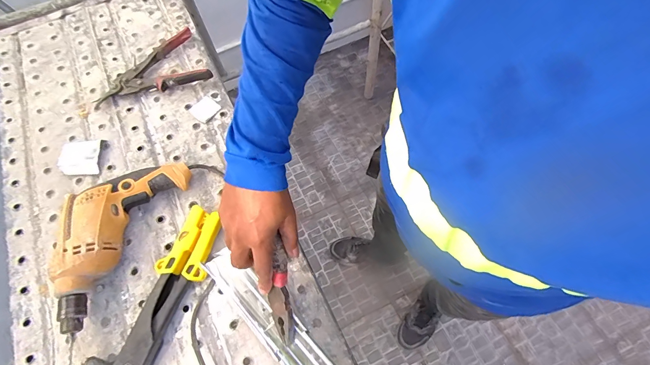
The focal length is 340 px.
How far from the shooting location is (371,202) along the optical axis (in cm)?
148.1

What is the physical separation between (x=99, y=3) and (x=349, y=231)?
3.643ft

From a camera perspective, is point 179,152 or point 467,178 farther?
point 179,152

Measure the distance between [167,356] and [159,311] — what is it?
2.28 inches

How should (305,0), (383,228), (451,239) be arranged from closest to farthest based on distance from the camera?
(451,239) < (305,0) < (383,228)

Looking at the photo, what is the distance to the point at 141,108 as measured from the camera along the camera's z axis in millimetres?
641

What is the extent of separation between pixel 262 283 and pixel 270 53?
0.26 metres

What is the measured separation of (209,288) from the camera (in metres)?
0.48

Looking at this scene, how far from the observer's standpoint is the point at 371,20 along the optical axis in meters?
1.29

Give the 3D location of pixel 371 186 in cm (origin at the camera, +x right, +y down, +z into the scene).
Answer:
(21.1, 1.6, 150.9)

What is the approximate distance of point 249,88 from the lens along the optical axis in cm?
35.7

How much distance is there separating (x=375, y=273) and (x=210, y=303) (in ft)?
3.16

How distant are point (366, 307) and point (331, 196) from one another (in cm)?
48.7

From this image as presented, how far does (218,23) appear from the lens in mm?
1454

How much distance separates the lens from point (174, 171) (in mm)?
542

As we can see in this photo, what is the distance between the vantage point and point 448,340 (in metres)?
1.24

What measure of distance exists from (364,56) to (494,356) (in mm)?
1537

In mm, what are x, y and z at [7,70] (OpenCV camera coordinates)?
(-659, -232, 696)

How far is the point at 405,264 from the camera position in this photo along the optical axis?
135.3 cm

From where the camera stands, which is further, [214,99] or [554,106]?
[214,99]

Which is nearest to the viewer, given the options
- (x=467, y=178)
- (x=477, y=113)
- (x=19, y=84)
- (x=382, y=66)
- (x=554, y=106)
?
(x=554, y=106)

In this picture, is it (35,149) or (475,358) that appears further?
(475,358)

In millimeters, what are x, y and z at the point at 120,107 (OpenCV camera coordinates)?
(-390, -144, 639)
